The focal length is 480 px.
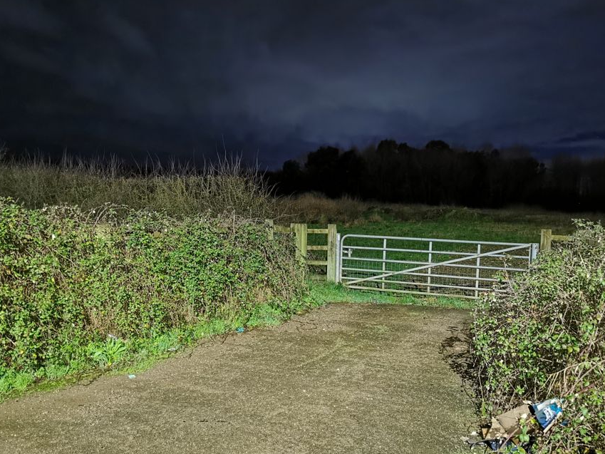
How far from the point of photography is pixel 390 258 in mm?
18587

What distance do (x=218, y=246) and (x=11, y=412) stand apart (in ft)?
11.8

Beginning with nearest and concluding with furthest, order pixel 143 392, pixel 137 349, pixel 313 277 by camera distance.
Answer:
pixel 143 392 < pixel 137 349 < pixel 313 277

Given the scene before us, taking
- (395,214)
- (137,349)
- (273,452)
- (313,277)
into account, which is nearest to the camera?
(273,452)

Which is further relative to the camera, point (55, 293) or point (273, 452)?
point (55, 293)

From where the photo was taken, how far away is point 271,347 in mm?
6558

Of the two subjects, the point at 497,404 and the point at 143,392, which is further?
the point at 143,392

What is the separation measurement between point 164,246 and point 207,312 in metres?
1.25

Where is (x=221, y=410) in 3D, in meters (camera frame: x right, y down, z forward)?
(-0.76, 1.73, 4.54)

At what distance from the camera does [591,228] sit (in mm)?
5485

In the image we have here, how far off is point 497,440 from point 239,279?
16.8 ft

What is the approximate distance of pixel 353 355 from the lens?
6.22 m

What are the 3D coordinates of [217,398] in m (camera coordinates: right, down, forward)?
(-0.85, 1.72, 4.83)

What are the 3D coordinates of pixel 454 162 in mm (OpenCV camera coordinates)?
(22728, -9616, 71249)

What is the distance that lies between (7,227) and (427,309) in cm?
682

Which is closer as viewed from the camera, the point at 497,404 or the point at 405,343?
the point at 497,404

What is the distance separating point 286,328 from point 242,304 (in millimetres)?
845

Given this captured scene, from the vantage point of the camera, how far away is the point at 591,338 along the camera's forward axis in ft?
10.0

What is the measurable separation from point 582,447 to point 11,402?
4952mm

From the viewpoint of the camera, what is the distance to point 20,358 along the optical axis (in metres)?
5.14

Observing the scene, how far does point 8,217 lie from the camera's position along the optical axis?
541 centimetres

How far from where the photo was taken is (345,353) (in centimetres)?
628

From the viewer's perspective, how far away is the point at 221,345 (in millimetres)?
6633
